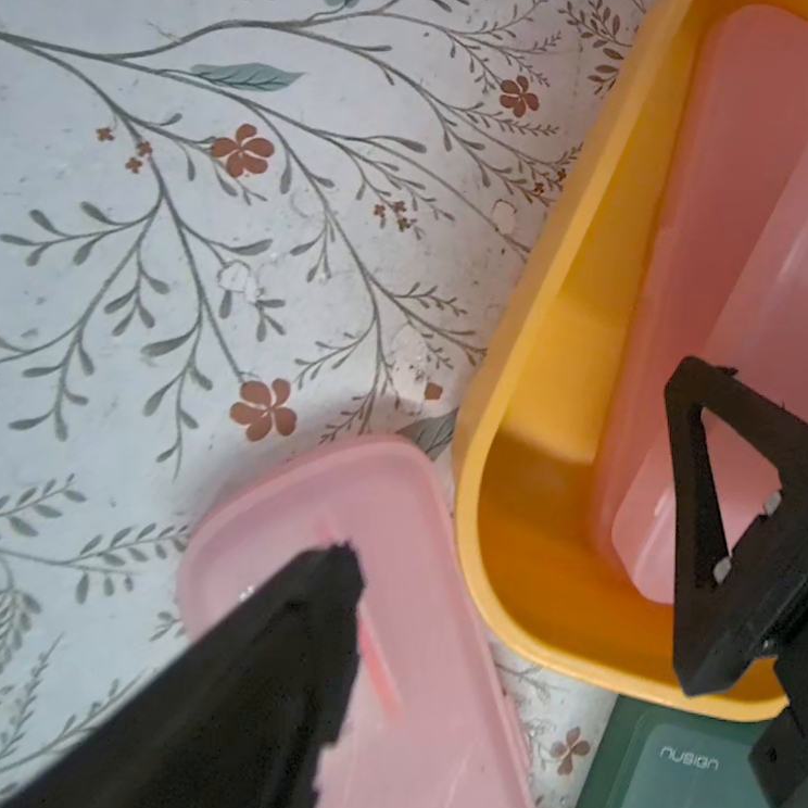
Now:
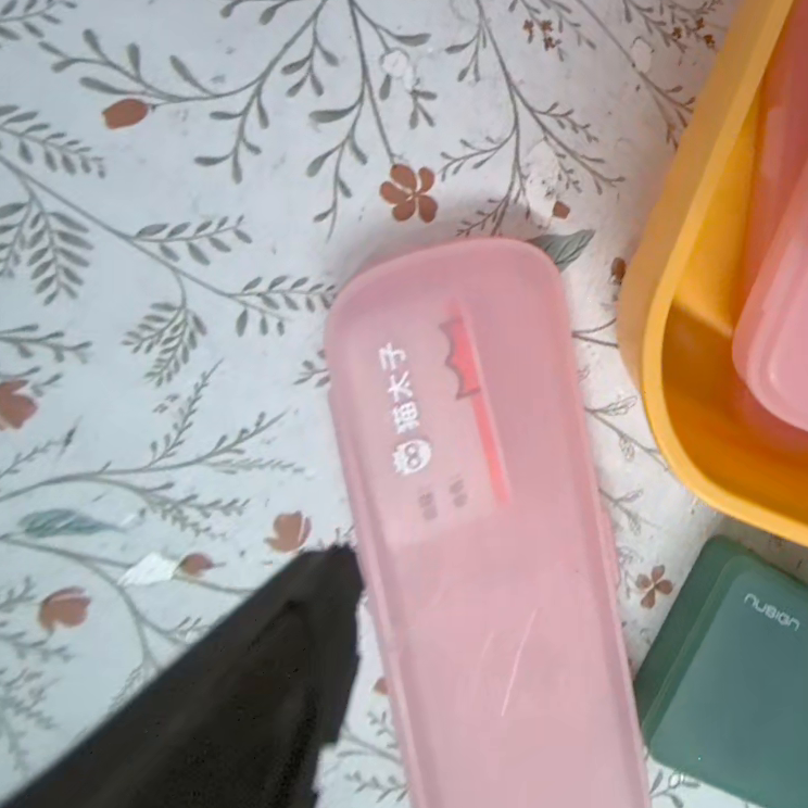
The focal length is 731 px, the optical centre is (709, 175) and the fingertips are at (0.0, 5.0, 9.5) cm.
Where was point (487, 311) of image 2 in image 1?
[360, 519]
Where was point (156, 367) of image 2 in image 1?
out of view
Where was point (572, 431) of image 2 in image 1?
[463, 620]
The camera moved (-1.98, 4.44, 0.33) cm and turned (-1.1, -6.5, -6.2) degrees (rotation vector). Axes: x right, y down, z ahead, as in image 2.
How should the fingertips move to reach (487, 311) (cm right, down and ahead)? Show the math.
In image 1: (360, 519)
Lens distortion: small
With the camera's turn undone = (360, 519) rotated by (1.1, 6.5, 6.2) degrees = (427, 453)
Disparity in y = 453 - 311 = 142 px
Pixels from centre = 453 - 175 = 278 px
Depth = (focal length × move down - pixels from centre × move ahead) / disparity = (731 × 4.44 - 278 × 0.33) / 142 = (3245.64 - 91.74) / 142 = 3153.9 / 142 = 22.2 cm
Right of the camera ≈ -6.8 cm
Down from the camera ≈ 3.9 cm
From the fingertips = (right, down, depth) - fingertips = (-6.8, 3.9, 22.2) - (0.0, 5.0, 9.5) = (-6.8, -1.1, 12.7) cm
Is that point where the fingertips would close? no
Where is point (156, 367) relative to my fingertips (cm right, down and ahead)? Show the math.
In image 1: out of view, so can't triangulate
Depth by eye ≈ 21.1 cm
Right of the camera ≈ -15.9 cm
Down from the camera ≈ 5.2 cm
From the fingertips = (right, down, depth) - fingertips = (-15.9, 5.2, 21.1) - (0.0, 5.0, 9.5) = (-15.9, 0.2, 11.6) cm
Is that point where the fingertips would close? no
